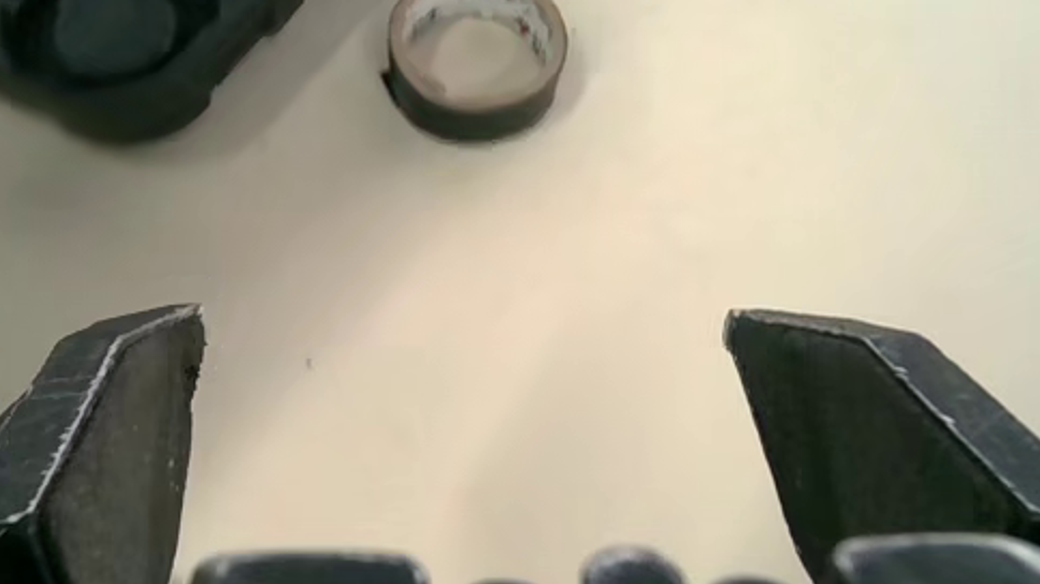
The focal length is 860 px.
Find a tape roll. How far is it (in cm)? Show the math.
Pixel: (475, 50)
Edges: (387, 51), (568, 51)
Span in pixels = 568 - 387 = 181 px
Actual span ≈ 5.0 cm
Depth = focal length · actual span / span in pixels = 860 · 5.0 / 181 = 23.8 cm
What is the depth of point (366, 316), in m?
0.222
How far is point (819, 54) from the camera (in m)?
0.255
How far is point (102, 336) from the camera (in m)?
0.078
